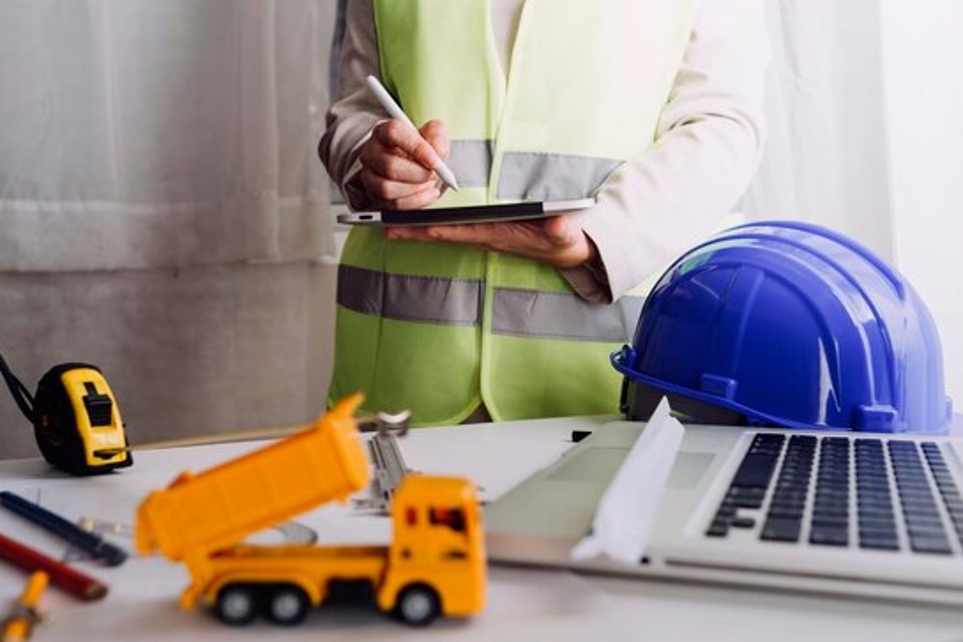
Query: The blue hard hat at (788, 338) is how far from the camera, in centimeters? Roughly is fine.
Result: Depth: 125 cm.
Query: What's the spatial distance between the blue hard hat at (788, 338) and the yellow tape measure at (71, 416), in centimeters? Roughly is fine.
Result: Estimated: 54 cm.
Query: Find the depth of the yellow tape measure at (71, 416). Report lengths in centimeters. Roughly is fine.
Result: Roughly 119 cm from the viewpoint.
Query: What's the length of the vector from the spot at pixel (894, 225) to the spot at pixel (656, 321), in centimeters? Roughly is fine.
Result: I get 64 cm.
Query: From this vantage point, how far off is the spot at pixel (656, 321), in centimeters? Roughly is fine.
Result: Around 134 cm.
